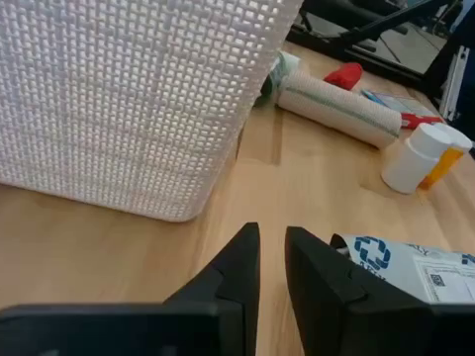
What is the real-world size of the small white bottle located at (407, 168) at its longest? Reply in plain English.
My estimate is 2.9 inches.
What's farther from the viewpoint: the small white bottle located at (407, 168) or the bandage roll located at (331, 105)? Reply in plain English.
That would be the bandage roll.
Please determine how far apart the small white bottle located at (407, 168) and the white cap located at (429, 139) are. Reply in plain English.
1.4 inches
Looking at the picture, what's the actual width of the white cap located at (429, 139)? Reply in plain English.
Best guess: 1.4 inches.
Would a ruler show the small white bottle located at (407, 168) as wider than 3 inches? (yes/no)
No.
